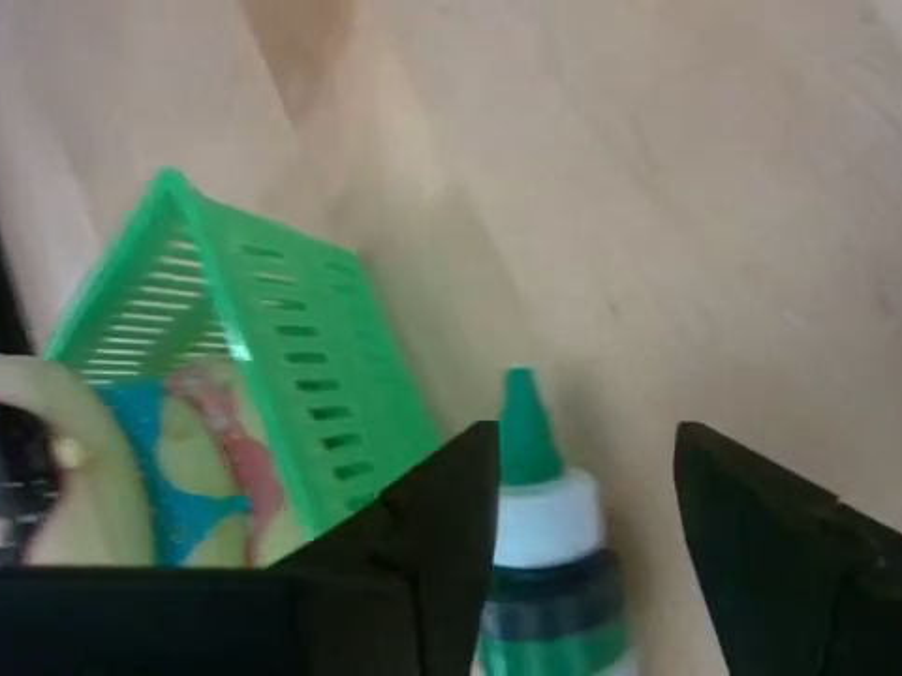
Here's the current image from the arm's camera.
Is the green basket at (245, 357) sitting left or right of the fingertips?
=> Left, as far as I can tell.
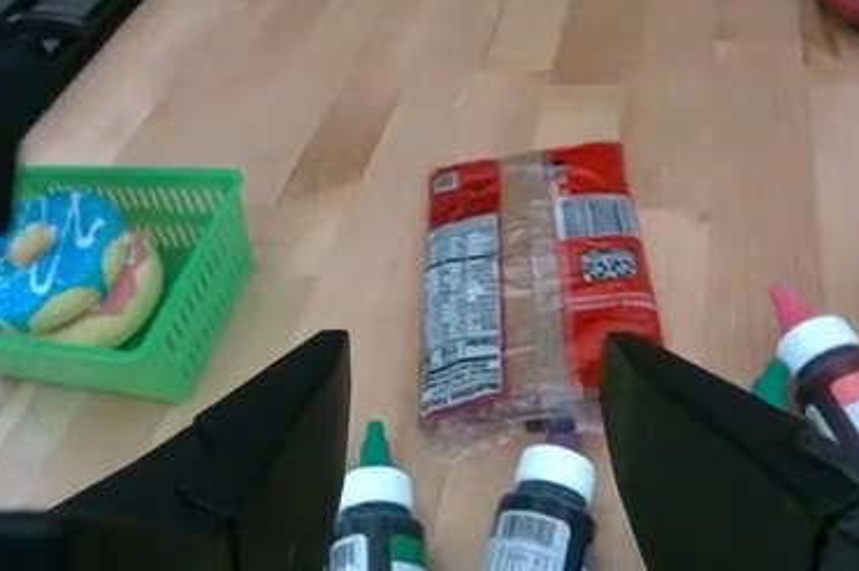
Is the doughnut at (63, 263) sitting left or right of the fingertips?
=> Left, as far as I can tell.
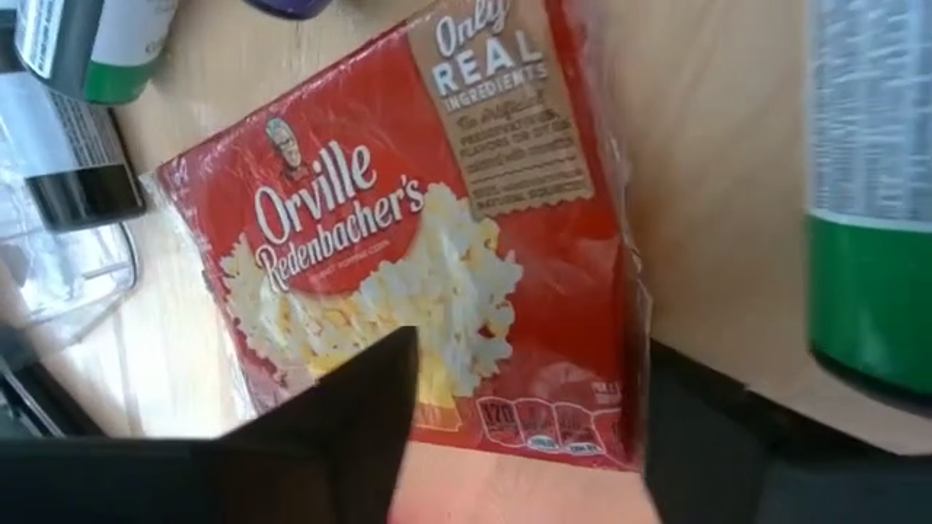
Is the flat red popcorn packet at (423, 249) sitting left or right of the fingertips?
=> Left, as far as I can tell.
